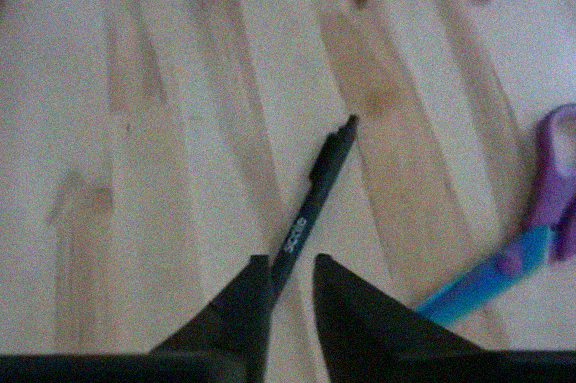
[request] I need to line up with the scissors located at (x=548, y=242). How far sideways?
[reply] My estimate is 120 millimetres right.
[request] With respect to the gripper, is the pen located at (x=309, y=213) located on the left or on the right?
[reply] Going by the photo, right.
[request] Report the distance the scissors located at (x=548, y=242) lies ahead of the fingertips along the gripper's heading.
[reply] 63 millimetres along the approach axis.
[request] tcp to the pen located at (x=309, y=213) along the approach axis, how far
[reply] 81 millimetres or so.
